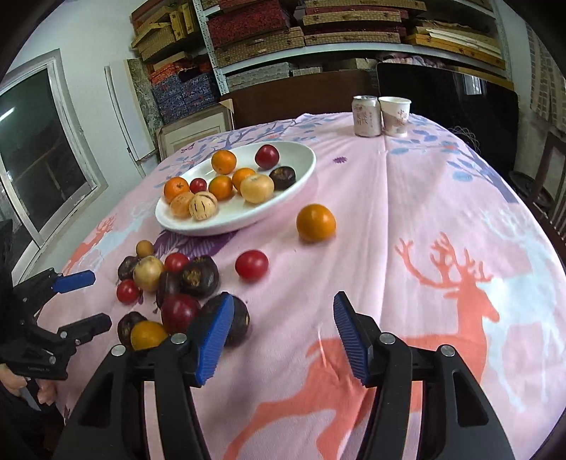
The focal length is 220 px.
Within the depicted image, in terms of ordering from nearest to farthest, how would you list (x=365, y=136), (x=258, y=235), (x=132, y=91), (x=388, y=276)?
1. (x=388, y=276)
2. (x=258, y=235)
3. (x=365, y=136)
4. (x=132, y=91)

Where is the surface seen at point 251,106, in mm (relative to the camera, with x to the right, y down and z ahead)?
(-197, -803, 1114)

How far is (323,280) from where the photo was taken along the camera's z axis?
18.2 centimetres

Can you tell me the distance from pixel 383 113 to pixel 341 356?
463mm

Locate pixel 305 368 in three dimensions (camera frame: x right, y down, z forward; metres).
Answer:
(0.014, 0.086, 0.129)

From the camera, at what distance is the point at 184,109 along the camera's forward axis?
1.256 m

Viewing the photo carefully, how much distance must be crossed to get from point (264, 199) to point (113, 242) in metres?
0.307

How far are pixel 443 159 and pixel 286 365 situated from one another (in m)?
0.365

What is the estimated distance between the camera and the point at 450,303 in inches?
5.18

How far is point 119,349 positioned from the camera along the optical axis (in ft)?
0.194

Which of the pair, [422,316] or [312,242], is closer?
[422,316]

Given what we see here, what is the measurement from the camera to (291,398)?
11.4 centimetres

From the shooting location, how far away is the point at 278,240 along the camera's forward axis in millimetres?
232

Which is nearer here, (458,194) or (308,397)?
(308,397)

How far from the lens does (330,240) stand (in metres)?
0.215

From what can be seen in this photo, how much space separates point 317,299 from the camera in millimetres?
169

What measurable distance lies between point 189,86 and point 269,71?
60.1cm

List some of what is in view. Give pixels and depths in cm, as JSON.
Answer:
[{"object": "red tomato", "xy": [252, 264], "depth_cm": 18.8}, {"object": "paper cup", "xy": [395, 116], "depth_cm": 35.4}]
